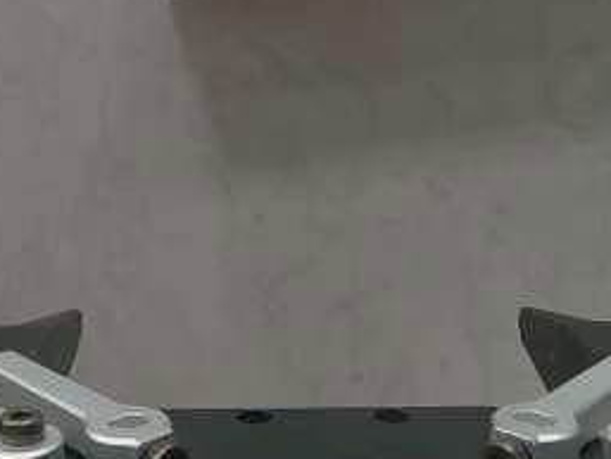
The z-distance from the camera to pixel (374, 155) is 0.59 m.
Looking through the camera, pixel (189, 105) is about 0.60 m away.
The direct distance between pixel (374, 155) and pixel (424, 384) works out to 0.15 m.
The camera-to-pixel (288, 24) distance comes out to 0.59 m.
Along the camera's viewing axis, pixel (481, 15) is 0.58 m out.
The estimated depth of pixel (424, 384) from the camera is 0.61 m.
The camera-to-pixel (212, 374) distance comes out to 0.62 m.
